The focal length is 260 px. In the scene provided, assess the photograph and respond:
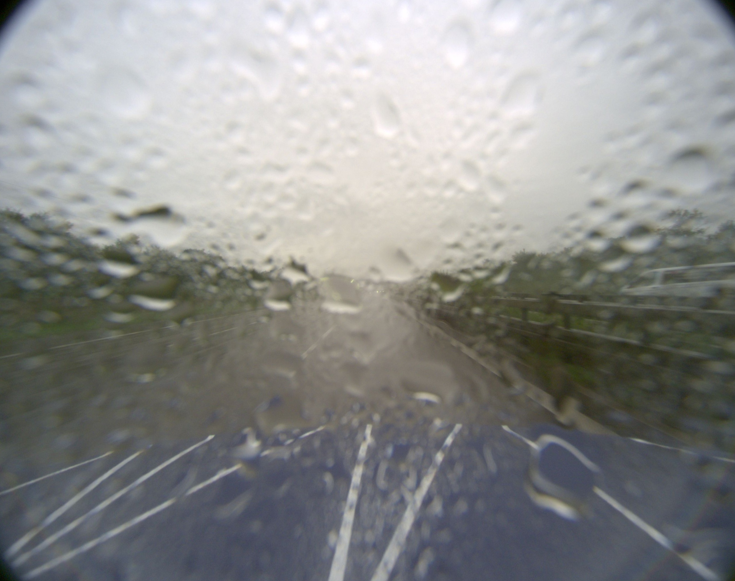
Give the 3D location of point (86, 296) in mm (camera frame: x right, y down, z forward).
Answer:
(-18933, 435, 17961)

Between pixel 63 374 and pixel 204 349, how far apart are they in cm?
280

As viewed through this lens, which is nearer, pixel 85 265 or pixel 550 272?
pixel 85 265

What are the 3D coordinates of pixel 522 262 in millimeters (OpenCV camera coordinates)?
(28857, -5112, 49030)

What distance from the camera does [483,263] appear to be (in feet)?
234

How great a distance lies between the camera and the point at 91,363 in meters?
6.67

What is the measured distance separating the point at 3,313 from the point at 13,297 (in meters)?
1.88

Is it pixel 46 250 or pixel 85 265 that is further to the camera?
pixel 85 265

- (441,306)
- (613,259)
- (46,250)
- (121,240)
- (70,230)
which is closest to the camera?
(441,306)

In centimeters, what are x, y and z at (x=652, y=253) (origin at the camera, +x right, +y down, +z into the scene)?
(3023, -395, 2767)

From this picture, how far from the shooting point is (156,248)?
26.6 metres

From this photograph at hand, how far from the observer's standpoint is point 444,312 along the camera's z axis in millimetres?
11369

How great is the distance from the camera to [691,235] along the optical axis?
2329cm

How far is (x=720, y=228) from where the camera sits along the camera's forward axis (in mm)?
21878

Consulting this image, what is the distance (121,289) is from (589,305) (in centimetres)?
2769

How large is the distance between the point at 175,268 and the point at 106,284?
7087mm

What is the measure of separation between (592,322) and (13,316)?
22698 mm

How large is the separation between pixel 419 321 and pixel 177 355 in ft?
31.4

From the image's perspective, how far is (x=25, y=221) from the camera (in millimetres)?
16186

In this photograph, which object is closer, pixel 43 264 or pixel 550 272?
pixel 43 264

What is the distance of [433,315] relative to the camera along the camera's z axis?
1365cm

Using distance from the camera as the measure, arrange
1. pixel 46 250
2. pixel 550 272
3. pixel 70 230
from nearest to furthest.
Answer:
pixel 46 250
pixel 70 230
pixel 550 272

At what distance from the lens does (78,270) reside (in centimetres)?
1832
